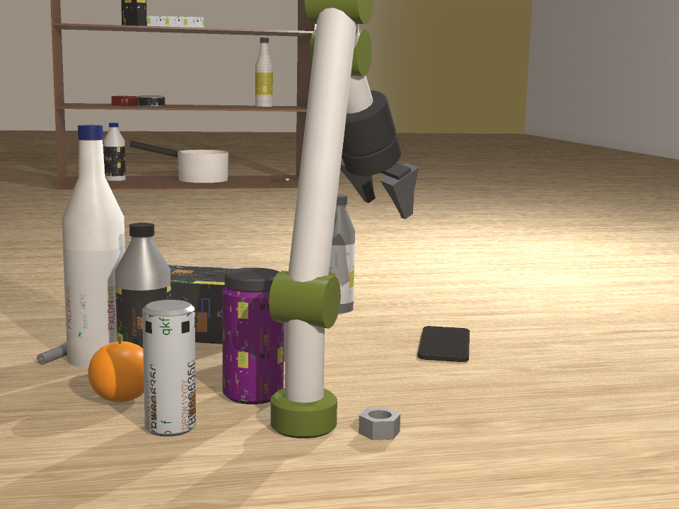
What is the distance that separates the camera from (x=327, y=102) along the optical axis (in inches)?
36.62

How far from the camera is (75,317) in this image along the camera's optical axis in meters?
1.14

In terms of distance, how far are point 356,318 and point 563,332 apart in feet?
1.02

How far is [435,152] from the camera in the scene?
4440 mm

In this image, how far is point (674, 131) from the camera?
14.276 feet

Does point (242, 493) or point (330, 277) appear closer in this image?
point (242, 493)

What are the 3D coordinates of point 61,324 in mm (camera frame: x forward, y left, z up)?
(1335, 410, -103)

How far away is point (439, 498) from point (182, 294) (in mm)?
556

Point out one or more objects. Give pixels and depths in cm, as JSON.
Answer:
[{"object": "bottle", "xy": [90, 253], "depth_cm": 111.5}, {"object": "nut", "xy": [379, 423], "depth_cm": 93.3}]

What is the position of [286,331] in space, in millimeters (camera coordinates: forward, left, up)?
(938, 55, -79)

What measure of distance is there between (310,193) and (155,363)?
23.3 cm

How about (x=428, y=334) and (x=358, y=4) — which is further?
(x=428, y=334)

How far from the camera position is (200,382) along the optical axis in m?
1.10

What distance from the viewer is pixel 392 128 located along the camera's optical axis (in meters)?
1.10

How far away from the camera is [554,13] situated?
5.56 meters

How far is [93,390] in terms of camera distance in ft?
3.49

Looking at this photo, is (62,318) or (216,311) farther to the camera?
(62,318)

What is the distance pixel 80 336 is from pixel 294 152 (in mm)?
3193
